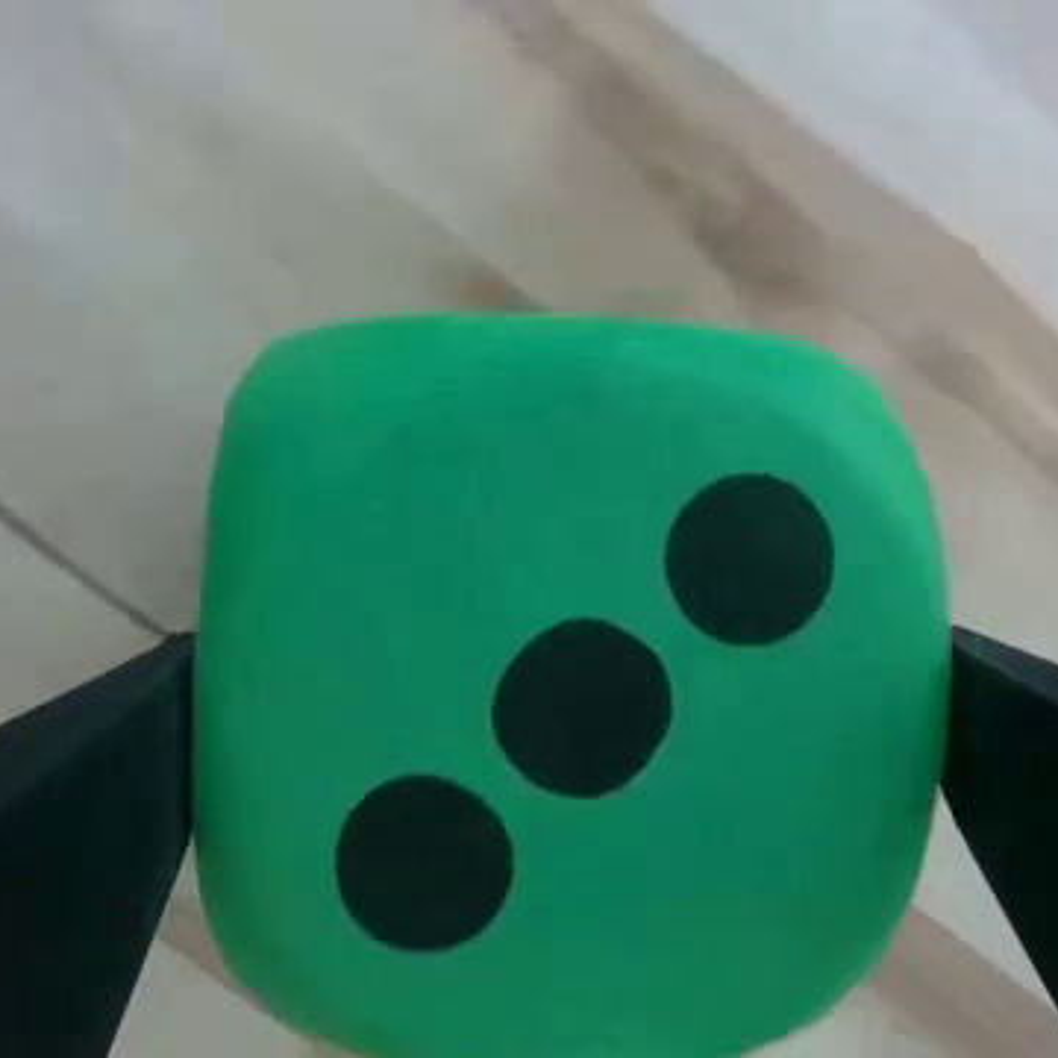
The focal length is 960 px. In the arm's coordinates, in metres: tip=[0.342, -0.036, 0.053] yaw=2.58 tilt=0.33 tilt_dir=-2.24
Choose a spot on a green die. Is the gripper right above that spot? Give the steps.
Green die: pixel (574, 627)
Going straight down, the gripper lands at: (595, 685)
Gap right in the image ~ -0.004 m
Gap up in the image ~ 0.009 m
Image right, in the arm's axes = (cos(yaw), sin(yaw)) = (cos(2.58), sin(2.58)) = (-0.846, 0.533)
Image up, in the arm's axes = (-sin(yaw), cos(yaw)) = (-0.533, -0.846)
Move = gap right * image right + gap up * image up = -0.004 * (-0.846, 0.533) + 0.009 * (-0.533, -0.846) = (-0.001, -0.010) m
Target = tip + move = (0.342, -0.036) + (-0.001, -0.010) = (0.341, -0.046) m
Distance to move = sqrt((-0.001)**2 + (-0.010)**2) = 0.010 m
Lined up (within 0.02 m)? 0.010 < 0.02, so yes
